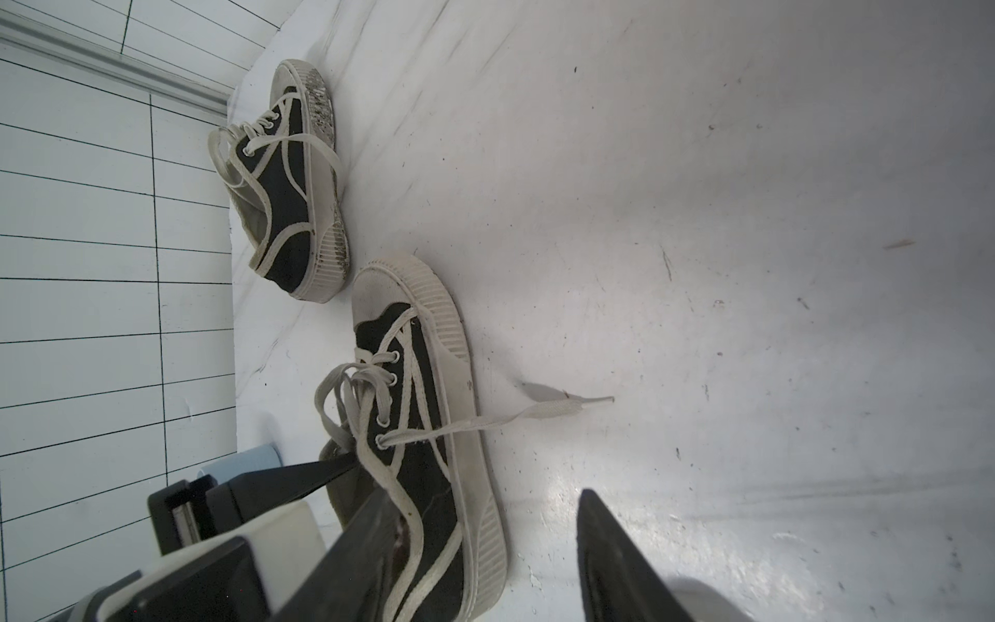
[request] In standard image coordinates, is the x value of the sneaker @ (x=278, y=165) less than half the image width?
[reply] Yes
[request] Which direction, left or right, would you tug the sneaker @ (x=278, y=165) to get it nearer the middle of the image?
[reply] Right
